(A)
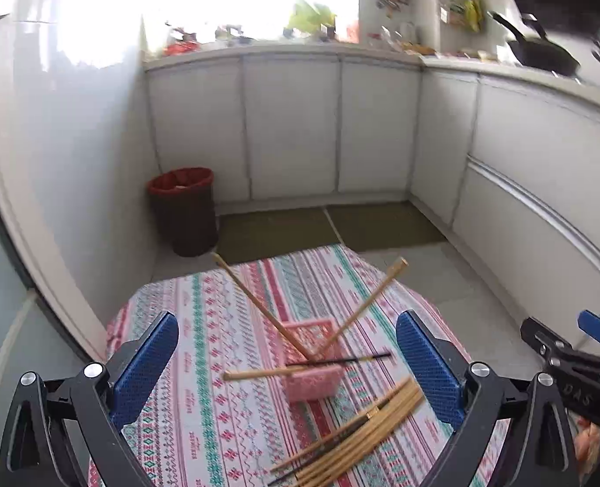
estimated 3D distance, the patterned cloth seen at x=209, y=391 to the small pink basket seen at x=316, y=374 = 175 millimetres
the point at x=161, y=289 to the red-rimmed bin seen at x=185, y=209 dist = 464 millimetres
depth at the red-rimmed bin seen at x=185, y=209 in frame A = 890 millimetres
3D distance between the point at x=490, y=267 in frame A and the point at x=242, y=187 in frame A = 1075 millimetres
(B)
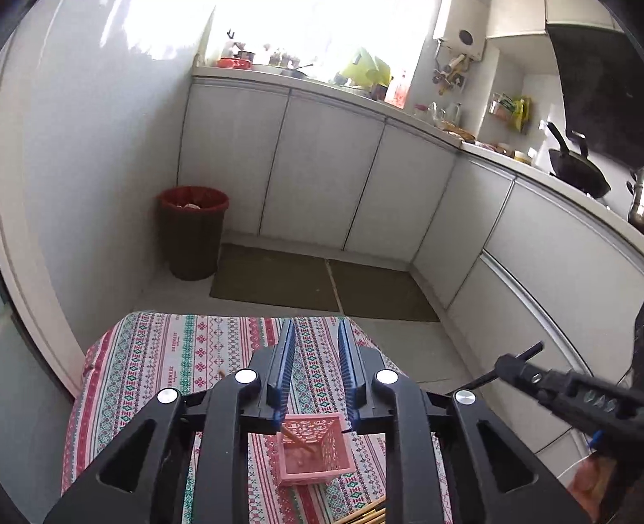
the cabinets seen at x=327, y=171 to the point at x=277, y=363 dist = 1010 millimetres
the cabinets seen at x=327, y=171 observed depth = 1012 millimetres
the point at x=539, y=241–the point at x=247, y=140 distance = 1104 millimetres
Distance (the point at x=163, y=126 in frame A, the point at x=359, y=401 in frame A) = 1143 millimetres
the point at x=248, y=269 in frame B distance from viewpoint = 1047 millimetres
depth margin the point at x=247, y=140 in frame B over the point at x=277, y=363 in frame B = 807 millimetres
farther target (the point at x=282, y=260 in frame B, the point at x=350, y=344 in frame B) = the point at x=282, y=260 in frame B
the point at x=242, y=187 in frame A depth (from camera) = 1178 millimetres
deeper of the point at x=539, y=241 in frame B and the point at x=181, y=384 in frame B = the point at x=539, y=241 in frame B
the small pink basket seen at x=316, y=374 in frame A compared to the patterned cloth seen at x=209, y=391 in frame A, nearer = the small pink basket
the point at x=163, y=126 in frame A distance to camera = 943 millimetres
